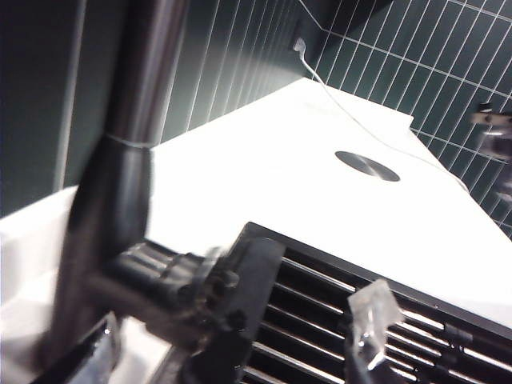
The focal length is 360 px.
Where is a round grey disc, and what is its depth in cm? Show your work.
Location: (366, 166)
Endpoints: (335, 152), (399, 179)
Apparent size = sqrt((399 - 335)**2 + (179 - 152)**2) = 69 px
Physical size ~ 16.4 cm
Depth = focal length * physical size / apparent size = 360 * 16.4 / 69 = 85.6 cm
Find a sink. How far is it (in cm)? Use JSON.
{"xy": [337, 320], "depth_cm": 40.4}
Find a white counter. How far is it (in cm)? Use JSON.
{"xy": [320, 193], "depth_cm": 61.1}
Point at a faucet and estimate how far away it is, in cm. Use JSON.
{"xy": [131, 159], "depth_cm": 16.3}
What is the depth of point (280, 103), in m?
1.196
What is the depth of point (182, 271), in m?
0.176
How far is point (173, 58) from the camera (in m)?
0.157
